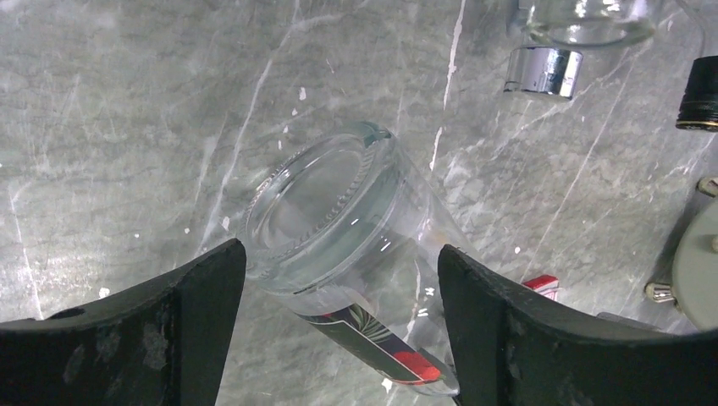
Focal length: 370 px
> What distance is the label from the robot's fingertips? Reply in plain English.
Roughly 0.036 metres.
